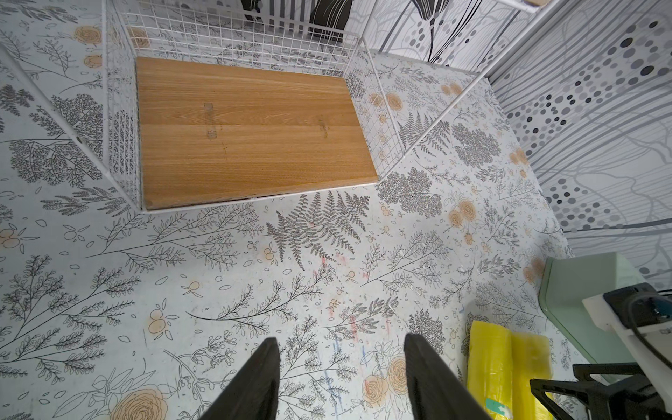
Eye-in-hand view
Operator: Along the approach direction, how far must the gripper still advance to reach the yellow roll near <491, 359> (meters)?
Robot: 0.126
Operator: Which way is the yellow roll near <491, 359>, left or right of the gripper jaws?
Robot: right
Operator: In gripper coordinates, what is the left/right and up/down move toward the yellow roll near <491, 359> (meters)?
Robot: right: 0.191, down: 0.204
